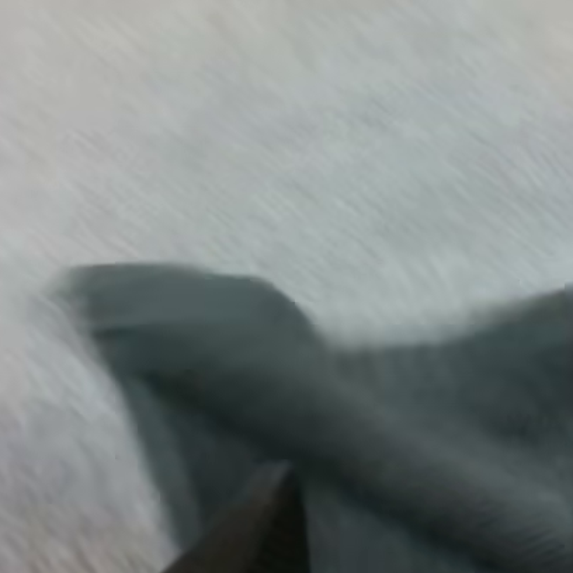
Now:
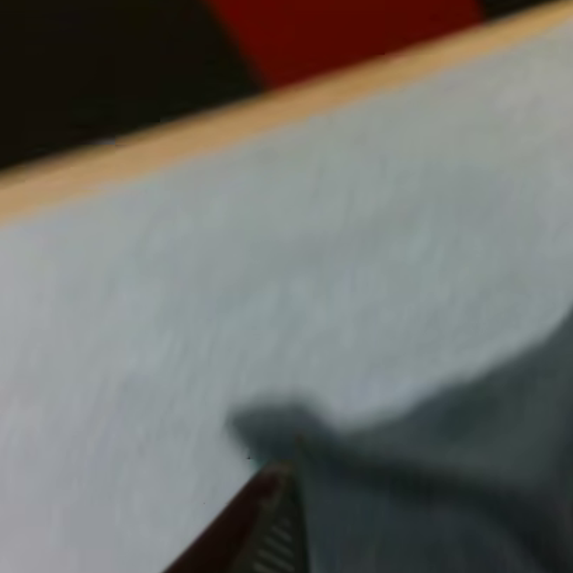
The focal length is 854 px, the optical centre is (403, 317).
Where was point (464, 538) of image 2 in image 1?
out of view
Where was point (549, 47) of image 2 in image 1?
out of view
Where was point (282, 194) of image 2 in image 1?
out of view
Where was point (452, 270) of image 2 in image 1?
out of view
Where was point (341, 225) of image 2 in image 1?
[399, 10]
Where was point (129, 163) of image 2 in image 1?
out of view
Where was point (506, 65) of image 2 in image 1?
out of view
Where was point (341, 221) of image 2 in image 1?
[399, 2]
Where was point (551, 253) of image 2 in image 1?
out of view
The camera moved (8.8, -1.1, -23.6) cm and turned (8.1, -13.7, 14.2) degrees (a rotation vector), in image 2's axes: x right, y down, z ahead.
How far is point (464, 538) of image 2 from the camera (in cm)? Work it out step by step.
In image 1: out of view, so can't triangulate
Estimated depth ≈ 40.3 cm
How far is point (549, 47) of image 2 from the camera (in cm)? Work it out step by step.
In image 1: out of view, so can't triangulate
Estimated depth ≈ 68.4 cm
